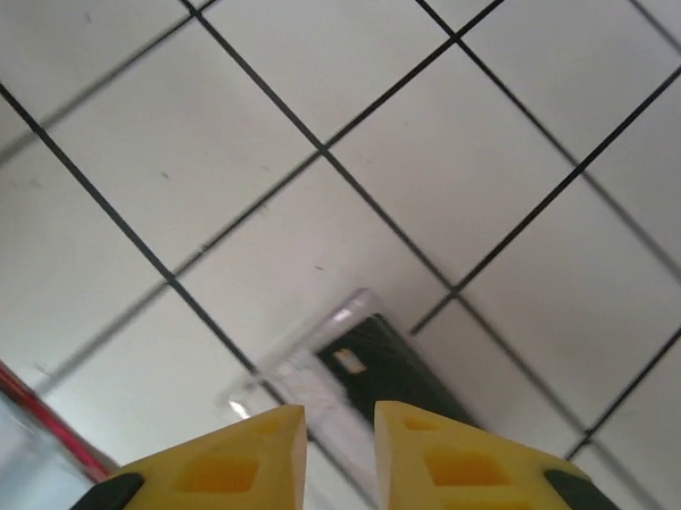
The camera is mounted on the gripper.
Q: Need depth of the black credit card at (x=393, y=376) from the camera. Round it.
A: Roughly 17 cm.
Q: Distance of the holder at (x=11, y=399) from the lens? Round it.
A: About 20 cm.
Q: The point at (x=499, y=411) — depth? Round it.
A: Around 22 cm.
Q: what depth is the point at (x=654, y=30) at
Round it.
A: It's 27 cm away.
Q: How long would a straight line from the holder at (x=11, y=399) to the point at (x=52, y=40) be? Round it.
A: About 18 cm.
